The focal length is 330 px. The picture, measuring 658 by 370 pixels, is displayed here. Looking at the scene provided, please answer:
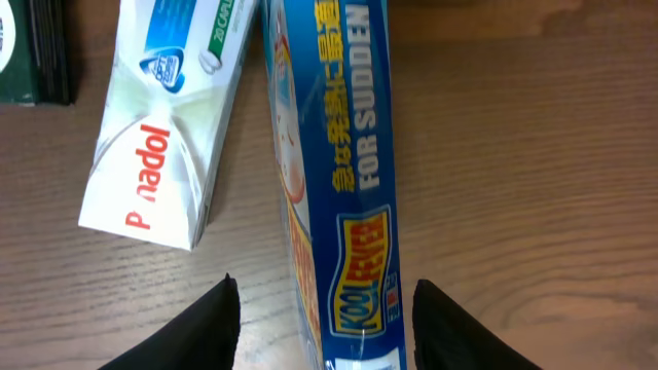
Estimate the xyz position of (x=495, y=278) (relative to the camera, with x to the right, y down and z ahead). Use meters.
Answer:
(0.106, 0.059, 0.208)

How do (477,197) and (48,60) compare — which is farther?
(477,197)

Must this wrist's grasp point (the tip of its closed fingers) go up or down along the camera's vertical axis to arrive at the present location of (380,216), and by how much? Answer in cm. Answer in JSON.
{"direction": "up", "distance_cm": 2.7}

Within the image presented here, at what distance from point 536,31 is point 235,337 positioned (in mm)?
204

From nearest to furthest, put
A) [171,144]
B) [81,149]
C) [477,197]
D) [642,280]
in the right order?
[171,144]
[81,149]
[477,197]
[642,280]

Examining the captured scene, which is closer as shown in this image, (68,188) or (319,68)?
(319,68)

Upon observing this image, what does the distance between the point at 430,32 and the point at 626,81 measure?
0.120 meters

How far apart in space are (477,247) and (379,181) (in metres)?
0.155

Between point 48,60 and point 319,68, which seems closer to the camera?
point 319,68

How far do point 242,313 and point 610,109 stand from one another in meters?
0.245

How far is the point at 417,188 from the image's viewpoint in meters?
0.189

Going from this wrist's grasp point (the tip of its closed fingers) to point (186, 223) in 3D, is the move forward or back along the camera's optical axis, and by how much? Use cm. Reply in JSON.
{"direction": "forward", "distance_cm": 5.8}

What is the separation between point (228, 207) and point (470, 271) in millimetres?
150

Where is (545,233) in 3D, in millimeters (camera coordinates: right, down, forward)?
(136, 31, 205)

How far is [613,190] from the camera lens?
0.203 meters

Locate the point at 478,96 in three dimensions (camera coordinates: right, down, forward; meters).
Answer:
(0.083, -0.048, 0.182)

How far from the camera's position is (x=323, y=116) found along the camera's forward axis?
0.070m

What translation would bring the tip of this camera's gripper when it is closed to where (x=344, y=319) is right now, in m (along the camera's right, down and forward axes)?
(0.005, -0.002, -0.014)

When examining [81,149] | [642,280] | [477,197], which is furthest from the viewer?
[642,280]

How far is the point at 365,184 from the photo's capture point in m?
0.073

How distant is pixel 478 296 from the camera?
0.209 m

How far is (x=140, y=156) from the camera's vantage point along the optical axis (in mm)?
141

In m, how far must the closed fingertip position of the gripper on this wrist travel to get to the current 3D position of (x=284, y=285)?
0.105

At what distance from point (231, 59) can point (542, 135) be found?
0.569 feet

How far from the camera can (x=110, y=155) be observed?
13.9 centimetres

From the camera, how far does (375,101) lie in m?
0.070

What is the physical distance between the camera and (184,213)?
0.497 feet
